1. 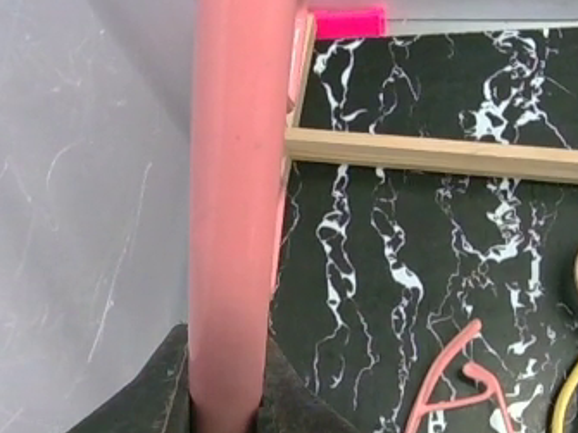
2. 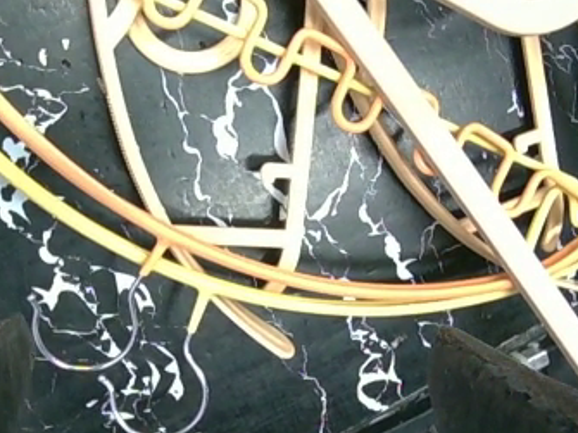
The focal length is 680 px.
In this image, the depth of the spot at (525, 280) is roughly 0.341 m.
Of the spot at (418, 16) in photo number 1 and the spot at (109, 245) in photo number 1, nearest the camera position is the spot at (109, 245) in photo number 1.
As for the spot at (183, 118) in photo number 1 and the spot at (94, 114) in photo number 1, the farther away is the spot at (183, 118) in photo number 1.
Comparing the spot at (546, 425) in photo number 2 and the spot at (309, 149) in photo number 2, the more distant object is the spot at (309, 149) in photo number 2.
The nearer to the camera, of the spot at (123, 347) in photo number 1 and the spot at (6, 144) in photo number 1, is the spot at (6, 144) in photo number 1.
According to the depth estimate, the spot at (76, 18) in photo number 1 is 0.406 m from the camera.
